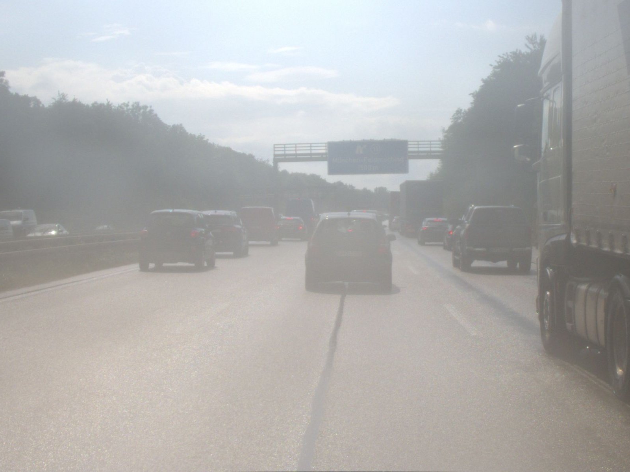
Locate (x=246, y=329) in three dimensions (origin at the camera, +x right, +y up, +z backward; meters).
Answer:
(-0.92, -1.25, -18.05)

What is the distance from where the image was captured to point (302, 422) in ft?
33.3

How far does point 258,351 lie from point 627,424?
18.8 feet

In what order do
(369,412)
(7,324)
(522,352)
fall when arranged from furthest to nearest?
(7,324), (522,352), (369,412)

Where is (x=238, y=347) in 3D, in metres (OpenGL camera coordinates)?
(-0.88, -1.28, -15.57)

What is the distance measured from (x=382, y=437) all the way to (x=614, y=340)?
10.7 ft

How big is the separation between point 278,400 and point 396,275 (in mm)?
15613

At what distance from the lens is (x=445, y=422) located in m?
9.98

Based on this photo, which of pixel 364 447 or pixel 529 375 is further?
pixel 529 375

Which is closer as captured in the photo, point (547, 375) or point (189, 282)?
point (547, 375)

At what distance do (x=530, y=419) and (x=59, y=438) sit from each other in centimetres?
344

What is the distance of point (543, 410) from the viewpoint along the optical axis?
34.4 feet

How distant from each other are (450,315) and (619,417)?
10101 millimetres

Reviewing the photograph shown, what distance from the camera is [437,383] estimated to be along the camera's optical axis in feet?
40.3

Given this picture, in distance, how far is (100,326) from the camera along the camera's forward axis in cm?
1833

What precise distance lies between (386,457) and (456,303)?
1516 cm

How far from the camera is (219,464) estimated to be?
26.9 feet

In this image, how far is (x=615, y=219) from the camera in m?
11.0

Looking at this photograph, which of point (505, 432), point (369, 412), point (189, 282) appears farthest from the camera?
point (189, 282)

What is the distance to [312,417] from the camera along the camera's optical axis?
10.2 meters

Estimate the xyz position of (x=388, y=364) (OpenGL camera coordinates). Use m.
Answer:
(0.74, -1.30, -13.67)

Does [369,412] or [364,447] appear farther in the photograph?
[369,412]

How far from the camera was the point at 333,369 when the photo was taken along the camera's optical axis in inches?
524
